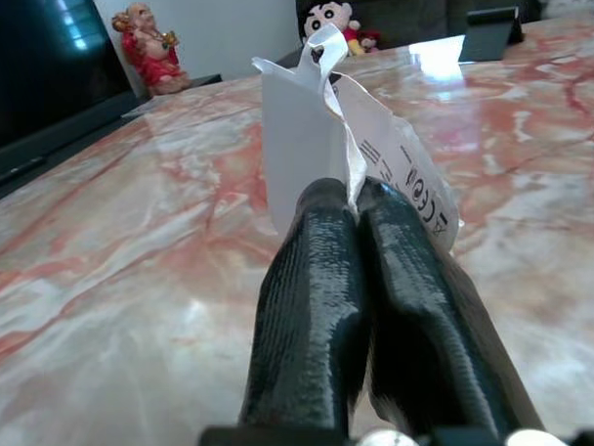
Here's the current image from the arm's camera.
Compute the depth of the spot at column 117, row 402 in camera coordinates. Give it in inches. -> 8.6 in
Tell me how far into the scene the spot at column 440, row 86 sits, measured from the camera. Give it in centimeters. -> 56.0 cm
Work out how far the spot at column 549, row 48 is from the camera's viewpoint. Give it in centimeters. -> 60.5 cm
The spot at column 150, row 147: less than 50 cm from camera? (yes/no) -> No
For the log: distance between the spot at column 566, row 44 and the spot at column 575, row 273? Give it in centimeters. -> 54.3 cm
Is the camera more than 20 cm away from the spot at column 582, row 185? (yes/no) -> Yes
